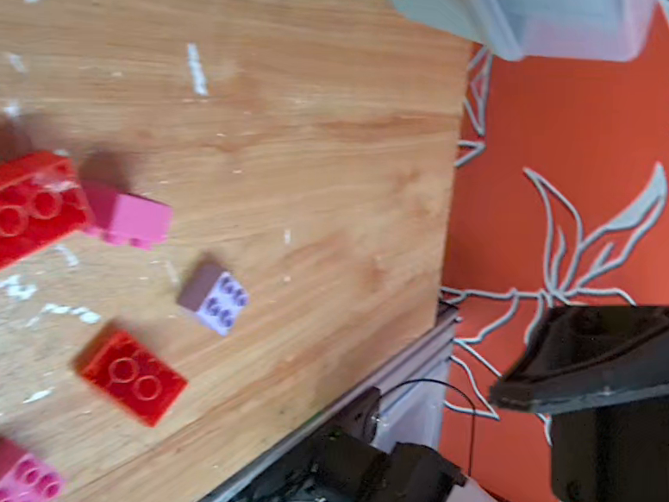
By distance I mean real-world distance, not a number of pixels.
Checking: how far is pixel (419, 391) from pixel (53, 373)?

51.2 centimetres.

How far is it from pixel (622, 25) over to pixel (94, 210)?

33.7 centimetres.

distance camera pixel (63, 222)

31.5 centimetres.

